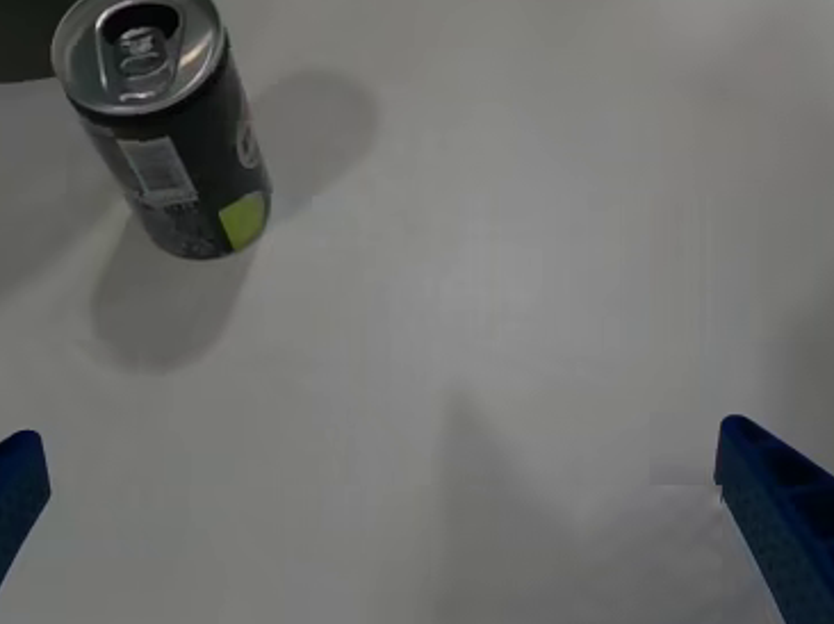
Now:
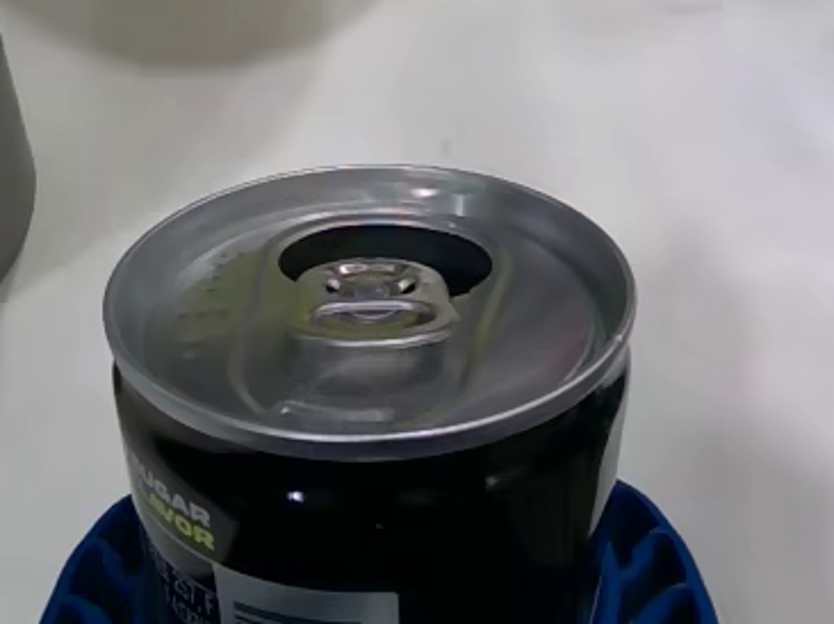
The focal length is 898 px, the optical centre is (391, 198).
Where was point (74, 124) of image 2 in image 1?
out of view
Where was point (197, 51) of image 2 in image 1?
out of view
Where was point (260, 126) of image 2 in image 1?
out of view
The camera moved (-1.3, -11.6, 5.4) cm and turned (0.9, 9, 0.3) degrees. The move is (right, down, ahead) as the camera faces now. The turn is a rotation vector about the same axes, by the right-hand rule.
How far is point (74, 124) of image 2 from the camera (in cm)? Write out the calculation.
In image 1: out of view, so can't triangulate
Depth by eye ≈ 38.0 cm
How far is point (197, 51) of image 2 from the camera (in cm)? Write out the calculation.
In image 1: out of view, so can't triangulate
Depth by eye ≈ 40.5 cm
